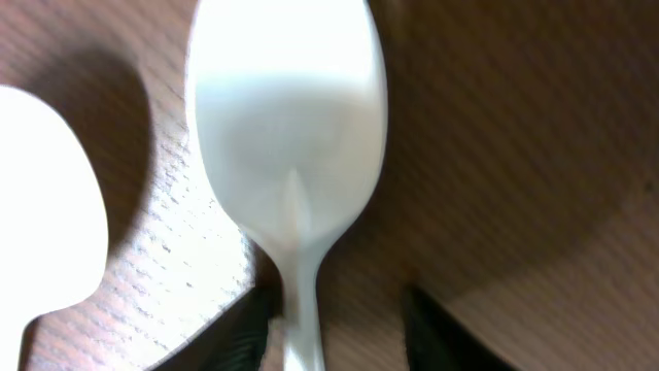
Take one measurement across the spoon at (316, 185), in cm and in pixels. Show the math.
True size ≈ 3.6 cm
Endpoints: (211, 185), (374, 185)
Apparent size = 374 − 211 = 163 px
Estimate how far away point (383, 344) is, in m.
0.10
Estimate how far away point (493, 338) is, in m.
0.10
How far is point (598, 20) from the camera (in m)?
0.07
